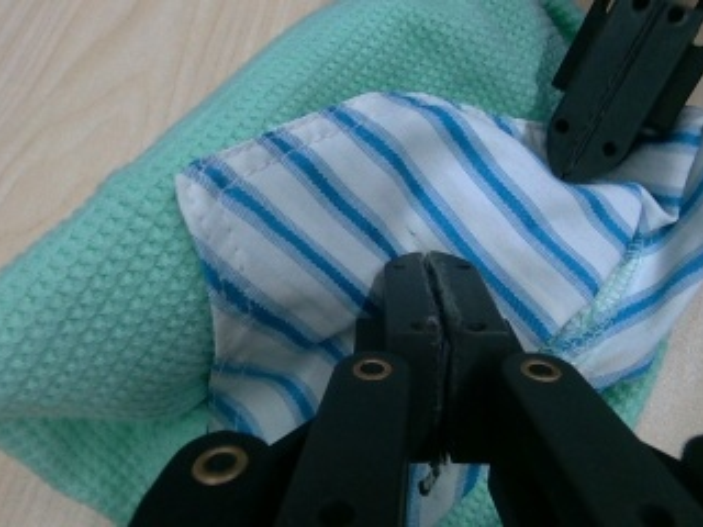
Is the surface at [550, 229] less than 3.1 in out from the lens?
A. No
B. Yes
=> A
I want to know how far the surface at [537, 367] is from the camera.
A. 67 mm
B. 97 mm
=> A
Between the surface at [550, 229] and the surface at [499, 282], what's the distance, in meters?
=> 0.021 m
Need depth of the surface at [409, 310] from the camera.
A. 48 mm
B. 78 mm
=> B
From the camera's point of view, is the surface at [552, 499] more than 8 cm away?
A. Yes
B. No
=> B
